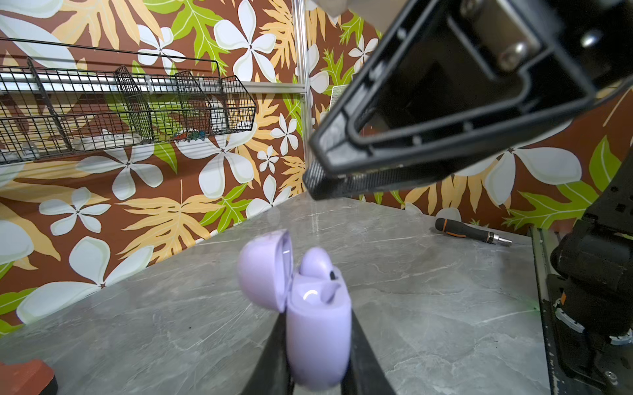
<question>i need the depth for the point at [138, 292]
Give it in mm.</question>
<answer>460 millimetres.</answer>
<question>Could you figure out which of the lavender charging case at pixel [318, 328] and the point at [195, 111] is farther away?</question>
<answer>The point at [195, 111].</answer>
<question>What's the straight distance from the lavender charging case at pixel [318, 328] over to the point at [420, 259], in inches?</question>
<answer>19.6 inches.</answer>
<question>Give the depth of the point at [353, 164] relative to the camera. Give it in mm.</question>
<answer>73 millimetres.</answer>
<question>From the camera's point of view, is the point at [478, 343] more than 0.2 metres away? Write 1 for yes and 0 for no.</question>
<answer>1</answer>
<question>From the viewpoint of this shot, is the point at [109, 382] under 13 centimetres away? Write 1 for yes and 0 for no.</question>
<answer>0</answer>
